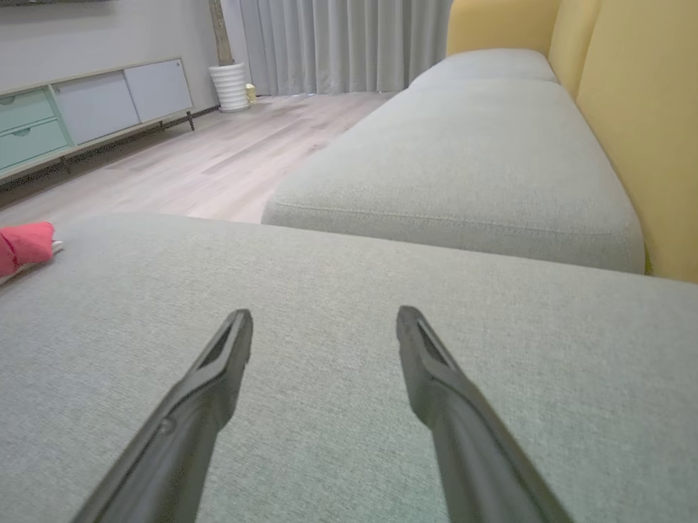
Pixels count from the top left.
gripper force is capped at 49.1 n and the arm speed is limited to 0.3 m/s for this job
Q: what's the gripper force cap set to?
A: the gripper force is capped at 49.1 n.
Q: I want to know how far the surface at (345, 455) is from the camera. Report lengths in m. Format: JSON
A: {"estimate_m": 0.175}
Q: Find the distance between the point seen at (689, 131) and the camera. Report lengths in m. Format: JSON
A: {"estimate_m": 0.465}
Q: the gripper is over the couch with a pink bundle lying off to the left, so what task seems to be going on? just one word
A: tidying
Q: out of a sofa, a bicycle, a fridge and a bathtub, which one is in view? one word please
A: sofa
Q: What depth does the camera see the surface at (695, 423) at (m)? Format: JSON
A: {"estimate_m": 0.184}
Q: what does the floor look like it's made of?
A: light wood or wood-look planks
